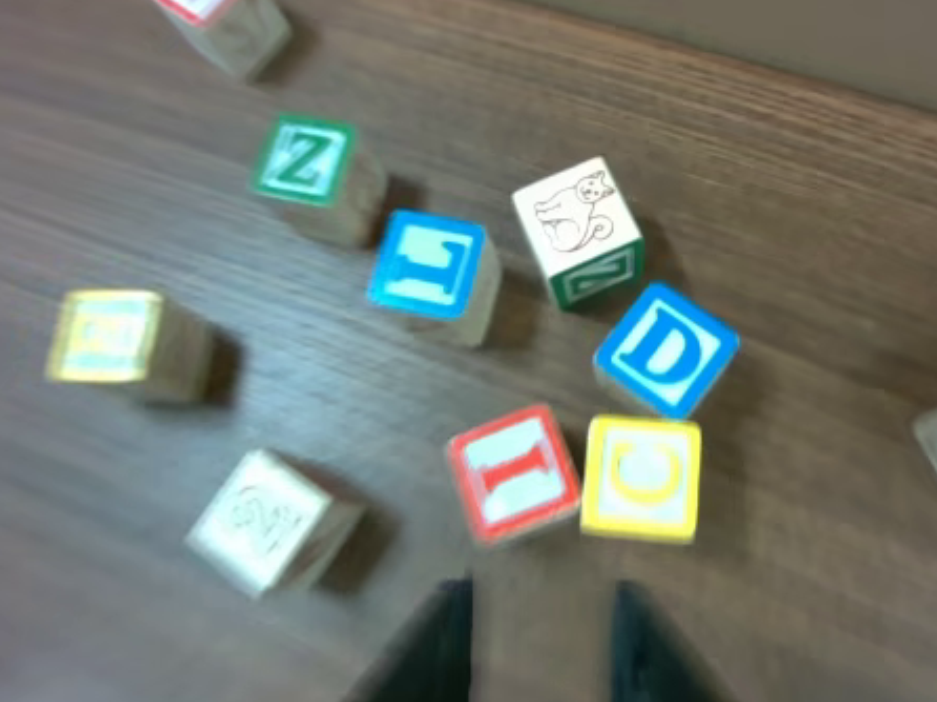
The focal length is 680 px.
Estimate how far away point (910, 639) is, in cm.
18.9
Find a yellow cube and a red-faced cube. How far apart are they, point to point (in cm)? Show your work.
Yellow cube: pixel (643, 455), depth ≈ 18.1 cm
Red-faced cube: pixel (517, 486), depth ≈ 18.3 cm
Offset across the image ≈ 3.5 cm
Depth offset = 18.3 − 18.1 = 0.2 cm
Distance = √(offset across the image² + depth offset²) = √(3.5² + 0.2²) = 3.5 cm
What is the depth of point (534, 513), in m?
0.181
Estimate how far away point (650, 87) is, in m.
0.244
